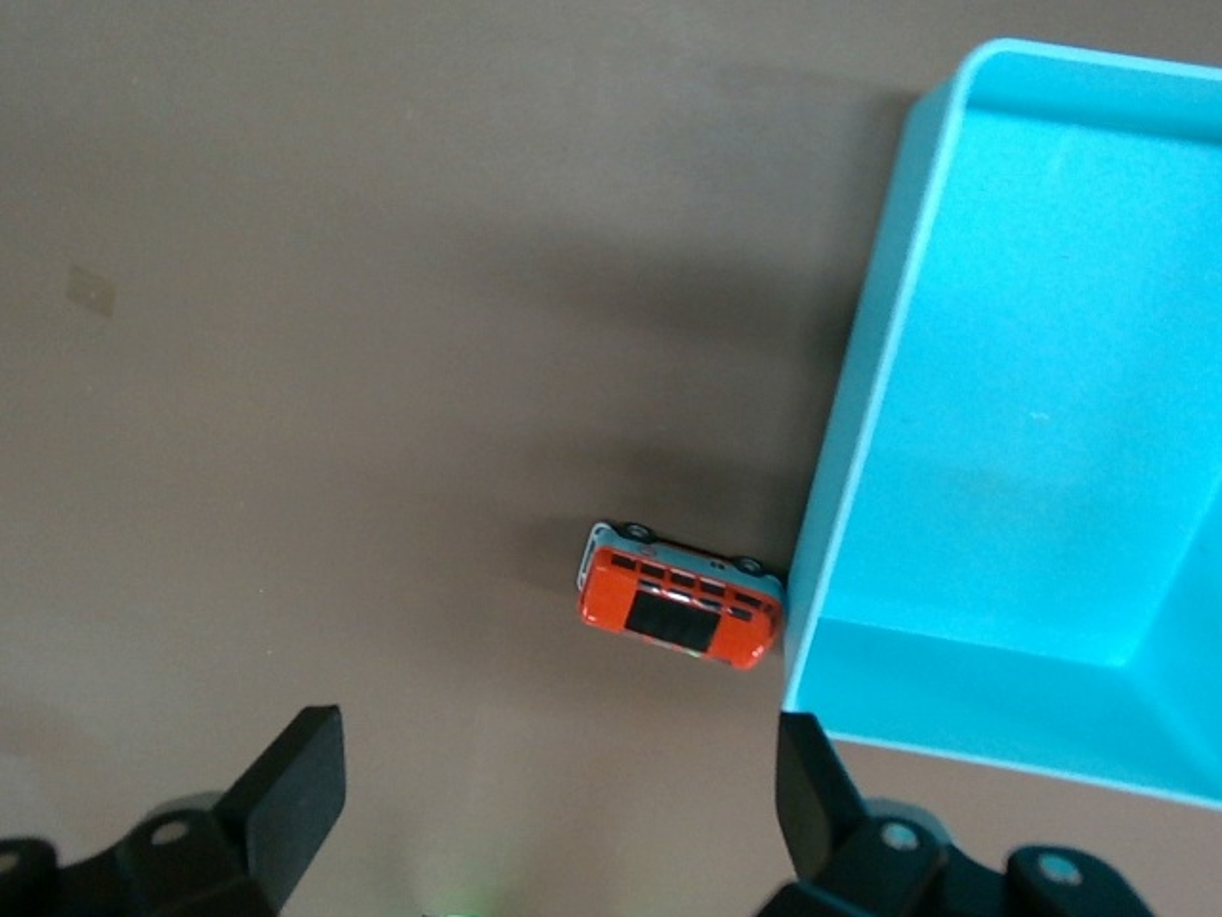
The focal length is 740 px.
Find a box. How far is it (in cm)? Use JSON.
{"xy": [1007, 574], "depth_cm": 44.4}
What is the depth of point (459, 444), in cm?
45.0
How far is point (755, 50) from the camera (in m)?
0.36
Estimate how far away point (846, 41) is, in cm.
35.4
